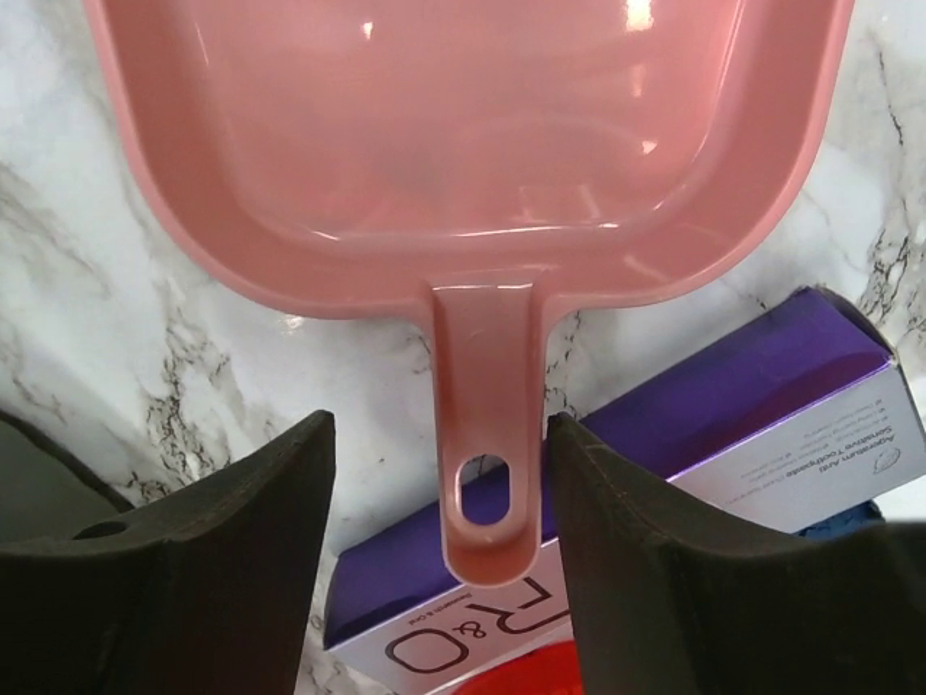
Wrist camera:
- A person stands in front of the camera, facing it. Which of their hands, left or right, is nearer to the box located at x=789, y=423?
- left
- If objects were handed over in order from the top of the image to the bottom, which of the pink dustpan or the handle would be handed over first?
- the pink dustpan
